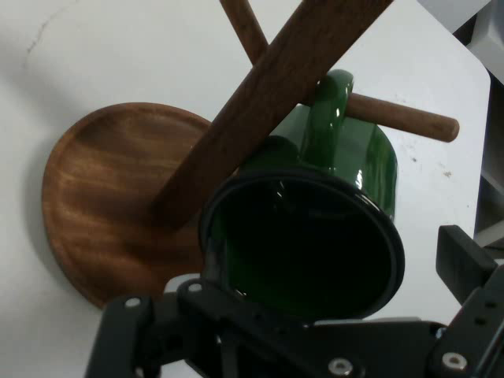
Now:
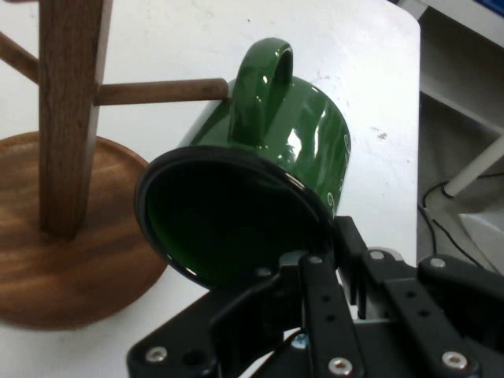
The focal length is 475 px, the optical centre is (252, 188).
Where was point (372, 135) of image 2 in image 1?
[438, 171]
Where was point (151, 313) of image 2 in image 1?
hidden
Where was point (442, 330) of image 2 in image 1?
on the gripper
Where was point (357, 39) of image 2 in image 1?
[435, 74]
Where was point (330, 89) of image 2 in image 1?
hidden
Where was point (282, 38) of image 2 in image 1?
[367, 51]
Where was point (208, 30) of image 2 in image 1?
hidden
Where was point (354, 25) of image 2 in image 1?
[433, 60]
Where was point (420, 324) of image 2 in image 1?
on the gripper
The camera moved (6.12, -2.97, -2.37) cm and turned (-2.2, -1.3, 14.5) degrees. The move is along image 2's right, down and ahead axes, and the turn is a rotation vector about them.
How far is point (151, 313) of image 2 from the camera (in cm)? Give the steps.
Same point in image 1: hidden, so can't triangulate
Depth ≈ 31.9 cm
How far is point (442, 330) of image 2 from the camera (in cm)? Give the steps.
Same point in image 1: it moves with the camera, so can't triangulate
Depth ≈ 10.4 cm
